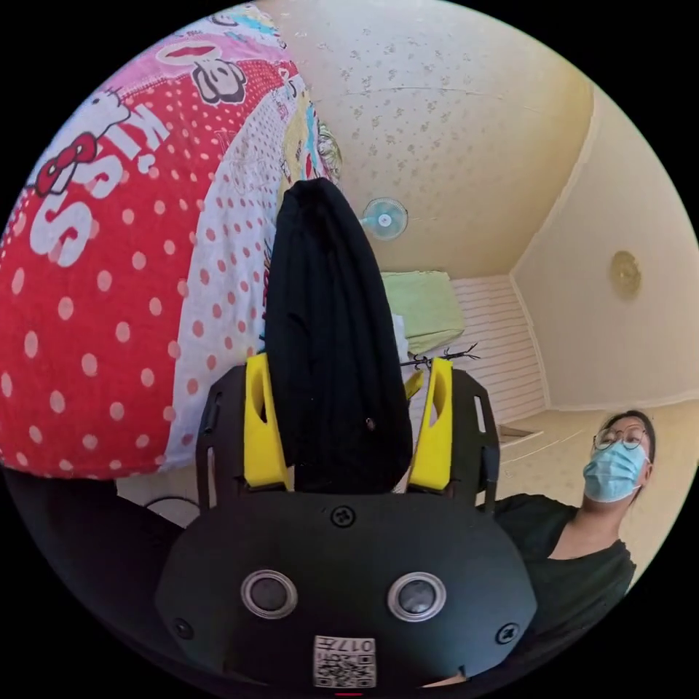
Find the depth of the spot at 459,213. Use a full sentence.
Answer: In camera coordinates, the spot at 459,213 has a depth of 156.6 centimeters.
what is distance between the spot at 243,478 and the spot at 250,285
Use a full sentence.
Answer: The real-world distance between the spot at 243,478 and the spot at 250,285 is approximately 14.1 centimeters.
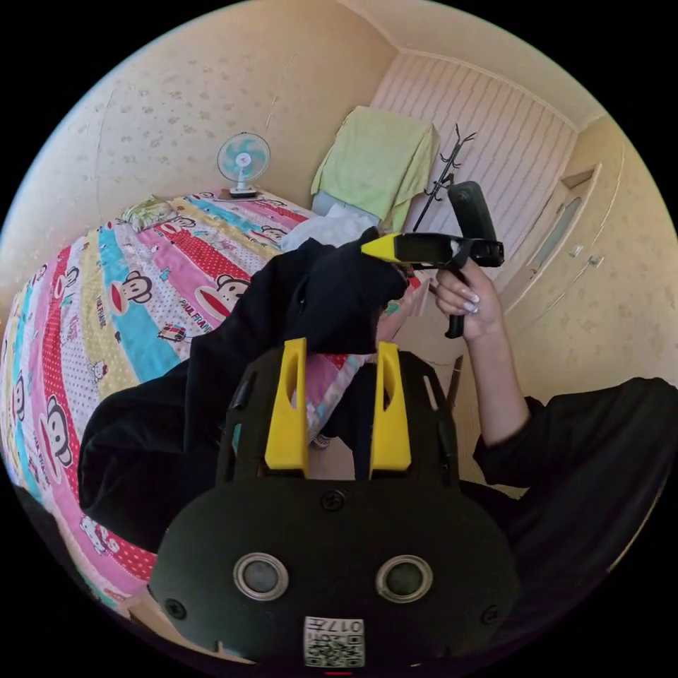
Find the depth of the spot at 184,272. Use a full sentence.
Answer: In camera coordinates, the spot at 184,272 has a depth of 47.4 centimeters.
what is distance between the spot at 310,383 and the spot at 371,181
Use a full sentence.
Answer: The real-world distance between the spot at 310,383 and the spot at 371,181 is approximately 195.7 centimeters.
